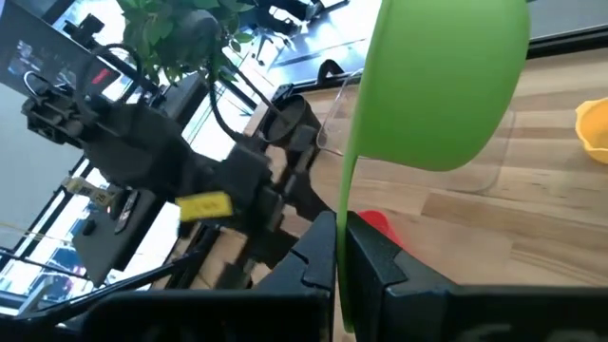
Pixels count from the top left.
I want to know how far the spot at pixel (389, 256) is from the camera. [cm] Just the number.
7.1
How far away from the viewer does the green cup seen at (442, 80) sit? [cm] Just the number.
9.2
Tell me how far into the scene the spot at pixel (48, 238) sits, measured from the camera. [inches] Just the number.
101.0
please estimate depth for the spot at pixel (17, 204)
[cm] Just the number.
241.6
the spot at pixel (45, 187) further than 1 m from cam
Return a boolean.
true
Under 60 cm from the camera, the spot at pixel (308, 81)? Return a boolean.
false
